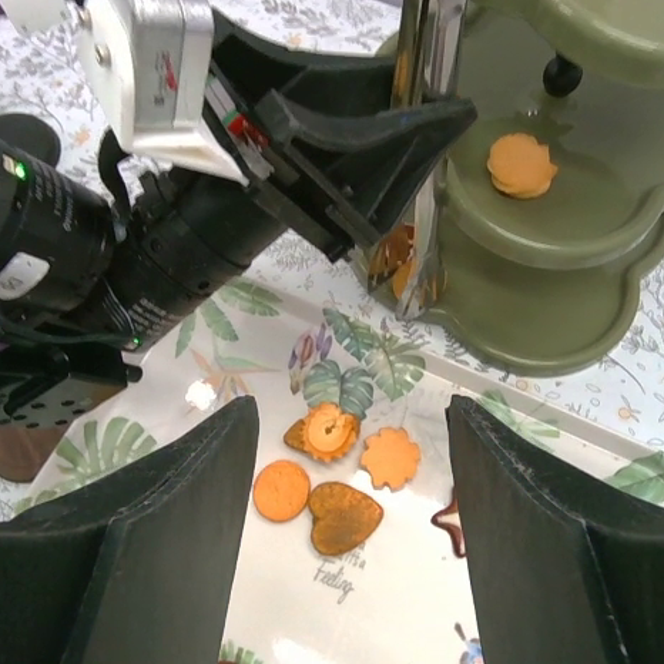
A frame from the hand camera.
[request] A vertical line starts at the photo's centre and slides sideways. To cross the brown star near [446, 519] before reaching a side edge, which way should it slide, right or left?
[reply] Right
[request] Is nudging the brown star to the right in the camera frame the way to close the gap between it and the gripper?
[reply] No
